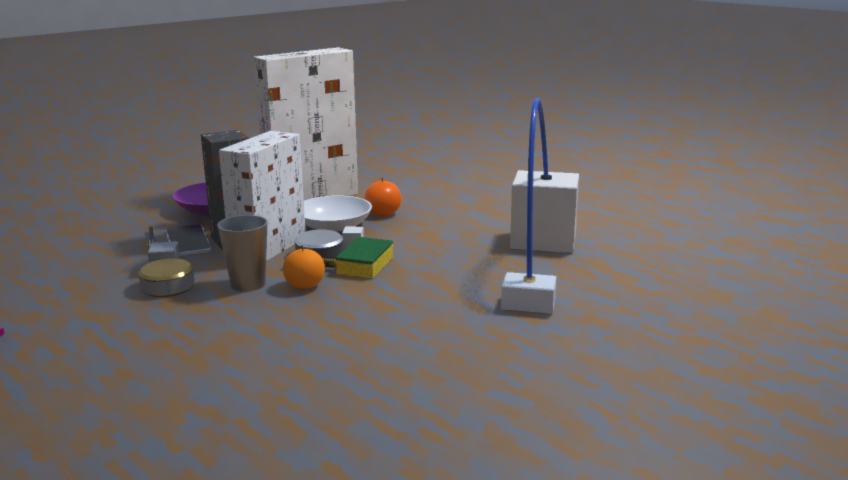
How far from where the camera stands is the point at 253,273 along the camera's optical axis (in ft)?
4.512

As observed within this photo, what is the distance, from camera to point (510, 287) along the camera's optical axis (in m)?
1.295

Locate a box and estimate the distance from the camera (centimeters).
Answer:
(314, 113), 174.0 centimeters

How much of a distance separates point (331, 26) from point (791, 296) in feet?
11.863

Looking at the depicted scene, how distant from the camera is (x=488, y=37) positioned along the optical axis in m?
4.132

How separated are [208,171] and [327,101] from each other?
324 millimetres

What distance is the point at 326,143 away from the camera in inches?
69.96

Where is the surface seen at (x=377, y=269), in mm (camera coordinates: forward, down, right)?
(1442, 49, -78)

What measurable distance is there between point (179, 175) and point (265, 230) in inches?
28.44

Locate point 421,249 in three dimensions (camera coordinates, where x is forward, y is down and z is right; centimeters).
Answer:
(155.1, 1.7, -0.4)

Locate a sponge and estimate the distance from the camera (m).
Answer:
[364,257], 1.431 m

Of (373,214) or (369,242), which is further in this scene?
(373,214)

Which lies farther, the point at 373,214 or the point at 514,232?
the point at 373,214

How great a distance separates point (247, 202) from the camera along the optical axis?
1451 mm

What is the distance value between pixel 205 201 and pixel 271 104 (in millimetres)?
273

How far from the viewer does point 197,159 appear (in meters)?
2.131

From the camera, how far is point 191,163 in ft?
6.882

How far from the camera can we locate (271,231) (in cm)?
150.6

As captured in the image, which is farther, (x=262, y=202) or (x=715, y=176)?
(x=715, y=176)
